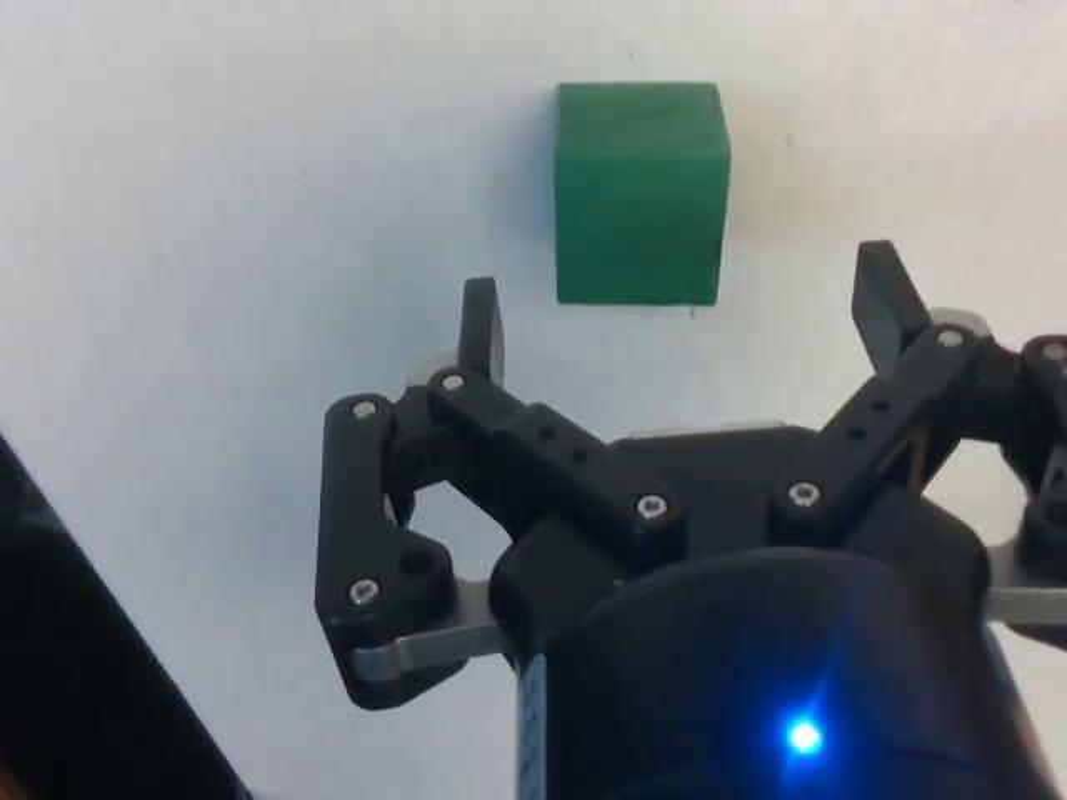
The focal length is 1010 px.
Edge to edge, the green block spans 46 mm.
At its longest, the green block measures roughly 69 mm.
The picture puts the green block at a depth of 275 mm.
